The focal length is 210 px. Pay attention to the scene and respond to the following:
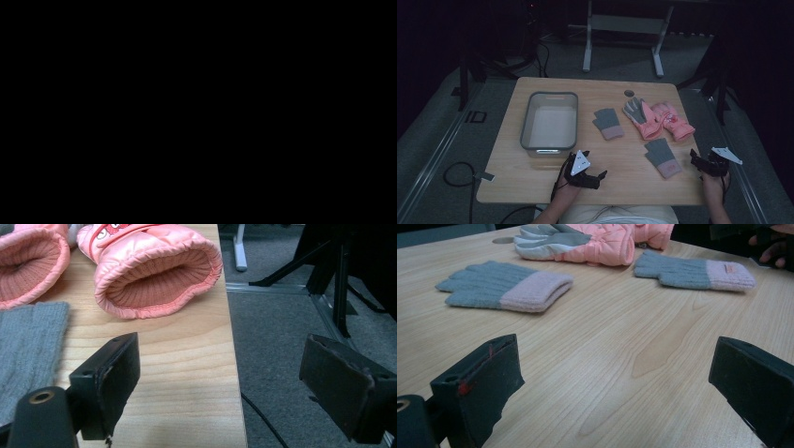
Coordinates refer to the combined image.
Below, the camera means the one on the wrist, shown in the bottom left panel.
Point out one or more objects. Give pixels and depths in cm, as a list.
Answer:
- carpeted floor (293, 317): 110.5 cm

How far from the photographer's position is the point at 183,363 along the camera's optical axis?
144 mm

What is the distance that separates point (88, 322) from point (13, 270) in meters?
0.077

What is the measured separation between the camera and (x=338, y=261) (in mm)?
1006

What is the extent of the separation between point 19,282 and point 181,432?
177 mm

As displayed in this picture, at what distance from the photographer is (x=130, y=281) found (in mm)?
145

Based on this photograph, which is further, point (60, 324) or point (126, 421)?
point (60, 324)

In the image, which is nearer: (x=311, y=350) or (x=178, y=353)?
(x=311, y=350)

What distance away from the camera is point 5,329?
14.8cm

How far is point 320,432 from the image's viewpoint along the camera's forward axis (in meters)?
0.717

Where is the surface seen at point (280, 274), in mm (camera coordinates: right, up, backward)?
(466, 350, -1192)

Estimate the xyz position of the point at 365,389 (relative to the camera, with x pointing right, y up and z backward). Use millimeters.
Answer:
(49, -16, -62)

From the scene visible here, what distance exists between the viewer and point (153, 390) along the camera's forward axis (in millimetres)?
130

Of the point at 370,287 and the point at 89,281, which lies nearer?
the point at 89,281

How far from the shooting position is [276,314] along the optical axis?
1.108 meters

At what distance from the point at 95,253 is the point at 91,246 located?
11 millimetres

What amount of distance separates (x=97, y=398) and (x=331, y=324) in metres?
1.227

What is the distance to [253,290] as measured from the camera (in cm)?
125.5
